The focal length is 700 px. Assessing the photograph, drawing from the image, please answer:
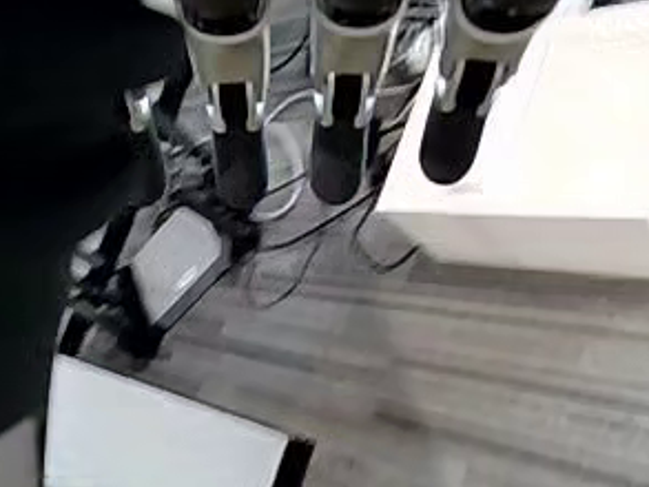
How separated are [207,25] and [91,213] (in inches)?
3.23

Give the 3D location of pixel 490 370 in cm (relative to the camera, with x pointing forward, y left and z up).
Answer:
(88.6, -20.0, -15.8)

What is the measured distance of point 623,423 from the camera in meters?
0.763

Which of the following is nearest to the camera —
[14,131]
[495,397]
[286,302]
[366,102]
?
[14,131]

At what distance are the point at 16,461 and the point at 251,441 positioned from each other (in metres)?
0.836

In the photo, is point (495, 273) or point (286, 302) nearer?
point (495, 273)

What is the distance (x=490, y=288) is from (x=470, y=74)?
834mm

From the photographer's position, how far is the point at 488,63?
144 mm

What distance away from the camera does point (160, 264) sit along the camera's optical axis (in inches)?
51.70

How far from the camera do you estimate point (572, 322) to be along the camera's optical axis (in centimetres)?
86.4

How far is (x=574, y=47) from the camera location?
33.57 inches

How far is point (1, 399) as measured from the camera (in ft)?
0.190

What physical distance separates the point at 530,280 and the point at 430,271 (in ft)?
0.479

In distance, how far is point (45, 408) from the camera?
6.6cm

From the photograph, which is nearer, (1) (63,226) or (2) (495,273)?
(1) (63,226)

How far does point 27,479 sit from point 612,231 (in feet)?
2.547

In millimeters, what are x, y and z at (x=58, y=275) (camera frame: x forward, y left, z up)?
(62, 24, -3)

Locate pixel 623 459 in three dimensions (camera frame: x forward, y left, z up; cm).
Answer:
(74.1, -29.6, -21.9)

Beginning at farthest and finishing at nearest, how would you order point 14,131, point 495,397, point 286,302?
point 286,302
point 495,397
point 14,131

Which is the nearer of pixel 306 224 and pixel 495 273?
pixel 495 273

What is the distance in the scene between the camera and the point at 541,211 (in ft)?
2.612

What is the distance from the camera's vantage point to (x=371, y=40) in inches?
6.06

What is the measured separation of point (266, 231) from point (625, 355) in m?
0.665
